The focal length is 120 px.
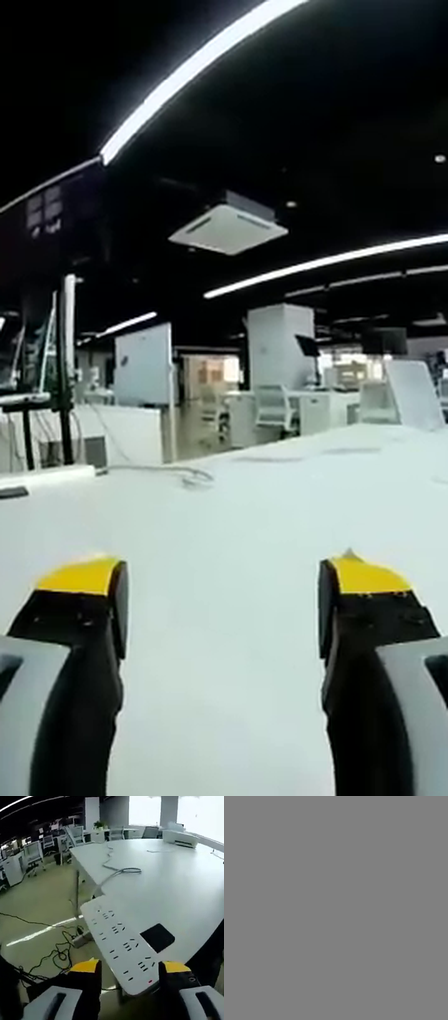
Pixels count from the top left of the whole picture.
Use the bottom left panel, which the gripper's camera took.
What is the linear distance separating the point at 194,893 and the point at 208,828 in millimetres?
2884

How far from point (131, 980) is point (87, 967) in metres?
0.084

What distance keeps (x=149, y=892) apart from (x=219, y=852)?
2.083 m

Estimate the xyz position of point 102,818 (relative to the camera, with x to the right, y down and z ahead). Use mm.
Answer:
(-684, -4599, 4904)

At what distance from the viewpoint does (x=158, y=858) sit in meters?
0.582

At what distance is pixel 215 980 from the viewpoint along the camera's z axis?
216mm

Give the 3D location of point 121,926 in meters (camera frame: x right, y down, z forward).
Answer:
(0.017, 0.034, 0.219)

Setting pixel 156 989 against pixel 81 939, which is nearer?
pixel 156 989

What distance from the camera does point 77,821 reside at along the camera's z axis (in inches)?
171.81

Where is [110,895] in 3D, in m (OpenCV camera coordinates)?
(-0.006, -0.035, 0.325)

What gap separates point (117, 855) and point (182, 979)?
0.670 m

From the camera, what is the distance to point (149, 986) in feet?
0.431

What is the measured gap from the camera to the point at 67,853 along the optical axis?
350.4cm

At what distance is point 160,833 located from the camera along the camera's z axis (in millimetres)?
2624

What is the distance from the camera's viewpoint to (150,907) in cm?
27.3

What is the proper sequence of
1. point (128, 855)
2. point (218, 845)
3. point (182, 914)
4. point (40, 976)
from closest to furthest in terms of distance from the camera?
point (182, 914) < point (128, 855) < point (40, 976) < point (218, 845)

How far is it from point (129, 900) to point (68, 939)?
101.1 centimetres

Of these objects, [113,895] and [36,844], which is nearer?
[113,895]

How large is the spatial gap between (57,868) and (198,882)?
10.812 feet

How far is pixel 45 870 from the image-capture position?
2.977 metres

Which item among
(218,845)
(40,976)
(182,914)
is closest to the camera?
(182,914)

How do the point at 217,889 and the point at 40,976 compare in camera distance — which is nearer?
the point at 217,889

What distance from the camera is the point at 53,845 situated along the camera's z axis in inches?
162.49
